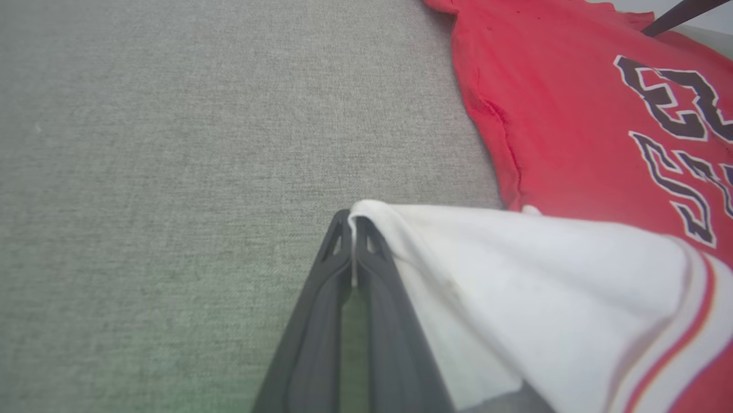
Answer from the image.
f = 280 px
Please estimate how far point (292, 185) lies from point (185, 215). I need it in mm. Around 43 millimetres.
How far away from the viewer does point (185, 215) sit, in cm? I'd estimate 10.9 centimetres.
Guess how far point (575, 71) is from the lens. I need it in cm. Maybe 18.3 centimetres.
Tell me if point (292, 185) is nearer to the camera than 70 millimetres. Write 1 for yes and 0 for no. 0
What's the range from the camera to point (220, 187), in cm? 11.7 centimetres from the camera.
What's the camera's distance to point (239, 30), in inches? 7.0 inches, roughly.
